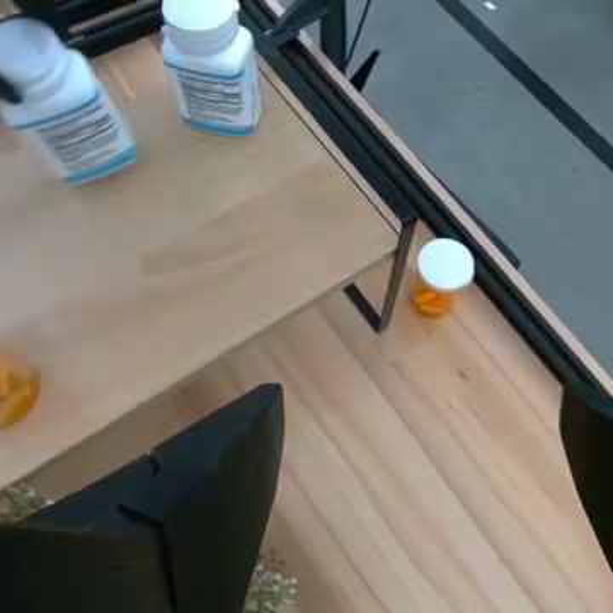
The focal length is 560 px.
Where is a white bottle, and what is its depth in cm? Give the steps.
Location: (65, 116)
Edge pixels: (12, 127), (93, 75)
Span in the image = sqrt((93 - 12)^2 + (127 - 75)^2) = 96 px
Physical span: about 5.0 cm
Depth = focal length * physical span / span in the image = 560 * 5.0 / 96 = 29.2 cm
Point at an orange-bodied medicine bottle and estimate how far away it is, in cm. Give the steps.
Location: (443, 263)
Edge pixels: (419, 275), (471, 281)
Span in the image = sqrt((471 - 419)^2 + (281 - 275)^2) = 52 px
Physical span: about 4.2 cm
Depth = focal length * physical span / span in the image = 560 * 4.2 / 52 = 45.2 cm
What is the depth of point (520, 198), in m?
1.598
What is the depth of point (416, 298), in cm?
48.7
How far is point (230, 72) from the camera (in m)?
0.333
